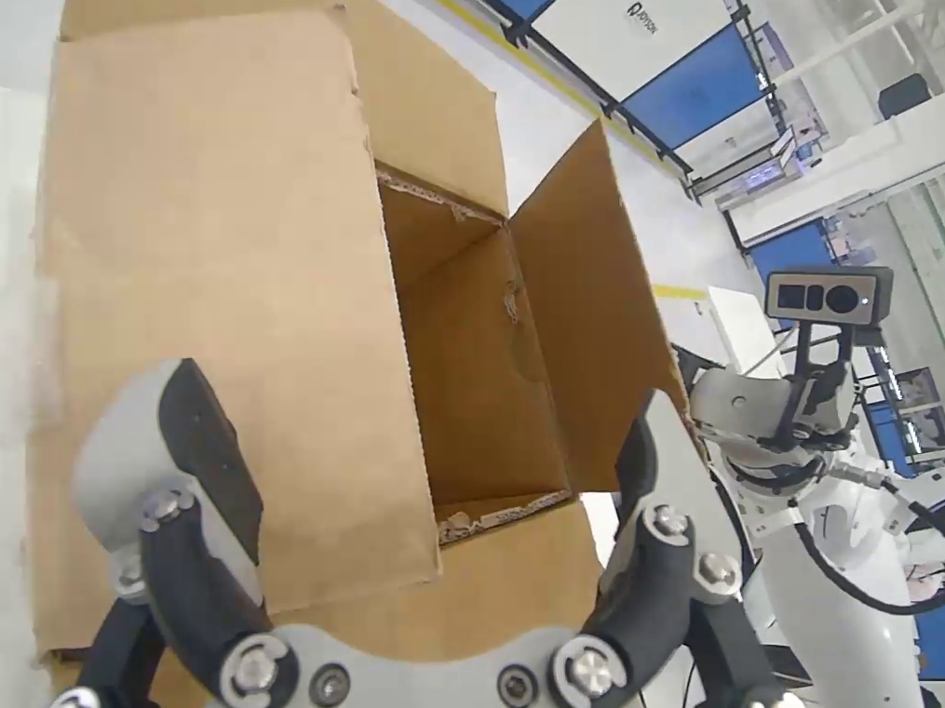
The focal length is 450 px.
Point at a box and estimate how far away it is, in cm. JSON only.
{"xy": [424, 367], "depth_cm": 43.5}
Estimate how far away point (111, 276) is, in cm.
15.4
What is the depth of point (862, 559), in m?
0.331
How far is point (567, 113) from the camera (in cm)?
298.5
